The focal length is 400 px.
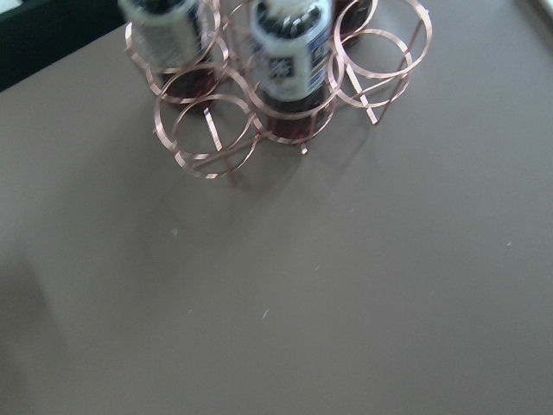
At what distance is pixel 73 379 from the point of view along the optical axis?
1.396 feet

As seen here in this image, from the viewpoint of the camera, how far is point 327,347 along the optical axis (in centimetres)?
42.0

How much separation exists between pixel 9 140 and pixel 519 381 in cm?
62.1

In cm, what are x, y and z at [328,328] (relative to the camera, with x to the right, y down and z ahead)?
(5.5, 12.5, 42.3)

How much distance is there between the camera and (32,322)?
43.7cm

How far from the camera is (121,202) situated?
0.454 metres

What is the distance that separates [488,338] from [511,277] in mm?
69

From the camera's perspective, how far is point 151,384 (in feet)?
1.383

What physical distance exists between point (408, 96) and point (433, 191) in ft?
0.372

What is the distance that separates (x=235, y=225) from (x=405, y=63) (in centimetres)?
27.1

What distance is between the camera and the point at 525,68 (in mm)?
460

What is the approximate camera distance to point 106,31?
491 millimetres

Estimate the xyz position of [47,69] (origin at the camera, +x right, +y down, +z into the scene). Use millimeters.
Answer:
(-275, -169, 482)

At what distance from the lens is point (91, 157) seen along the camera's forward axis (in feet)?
1.519

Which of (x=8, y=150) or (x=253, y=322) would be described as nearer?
(x=253, y=322)

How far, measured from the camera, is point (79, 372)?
42.6 centimetres

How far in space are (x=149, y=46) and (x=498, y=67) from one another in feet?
1.262

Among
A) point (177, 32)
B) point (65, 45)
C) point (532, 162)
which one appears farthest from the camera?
point (65, 45)

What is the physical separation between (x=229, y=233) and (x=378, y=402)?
23.4 cm

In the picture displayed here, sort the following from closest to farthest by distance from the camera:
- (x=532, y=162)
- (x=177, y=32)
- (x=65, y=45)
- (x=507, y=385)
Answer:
1. (x=177, y=32)
2. (x=507, y=385)
3. (x=532, y=162)
4. (x=65, y=45)

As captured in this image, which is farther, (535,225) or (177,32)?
(535,225)

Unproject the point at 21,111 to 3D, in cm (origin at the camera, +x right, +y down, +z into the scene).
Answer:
(-30.4, -11.6, 47.5)

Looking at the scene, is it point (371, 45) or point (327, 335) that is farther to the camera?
point (371, 45)
